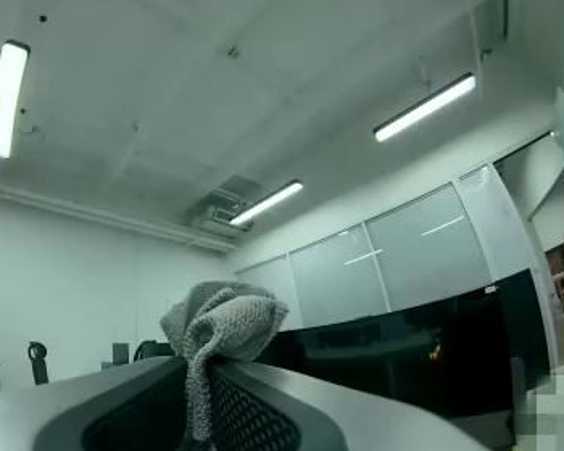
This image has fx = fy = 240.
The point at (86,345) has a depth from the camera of 78.9 inches.
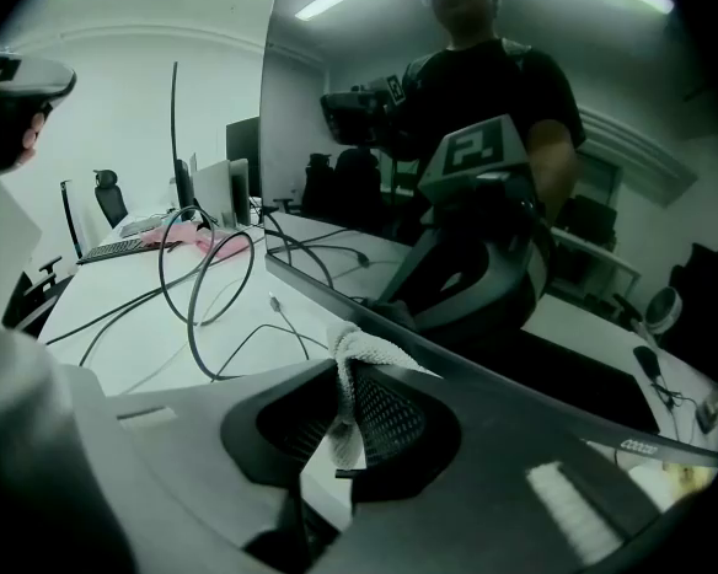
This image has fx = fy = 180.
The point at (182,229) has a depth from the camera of 18.0 inches.
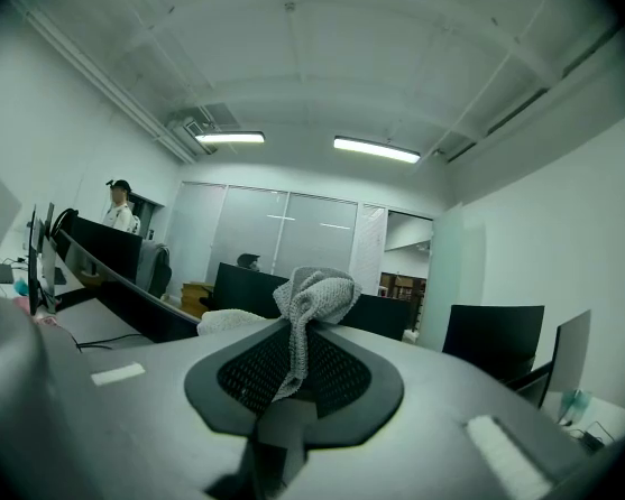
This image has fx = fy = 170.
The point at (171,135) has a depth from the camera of 78.3 inches.
